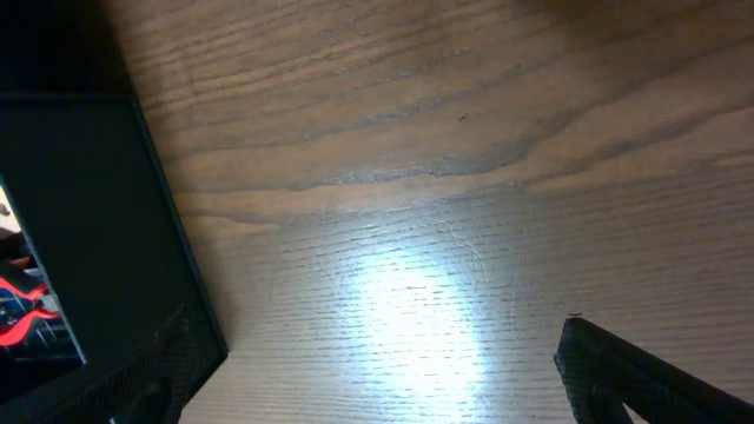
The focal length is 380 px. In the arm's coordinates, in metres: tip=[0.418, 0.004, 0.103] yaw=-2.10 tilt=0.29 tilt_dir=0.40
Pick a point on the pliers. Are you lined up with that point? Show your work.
Pliers: at (19, 283)
Where the gripper would land: (424, 222)
Error right in the picture ≈ -0.250 m
Error up in the picture ≈ -0.050 m
Picture right, in the arm's axes = (cos(yaw), sin(yaw)) = (cos(-2.10), sin(-2.10)) = (-0.505, -0.863)
Picture up, in the arm's axes = (-sin(yaw), cos(yaw)) = (0.863, -0.505)
Move = error right × picture right + error up × picture up = -0.250 × (-0.505, -0.863) + (-0.050) × (0.863, -0.505) = (0.083, 0.241) m
Target = tip + move = (0.418, 0.004) + (0.083, 0.241) = (0.501, 0.245) m
Length of the move = √(0.083² + 0.241²) = 0.255 m
Lined up (within 0.02 m)? 0.255 ≥ 0.02, so no
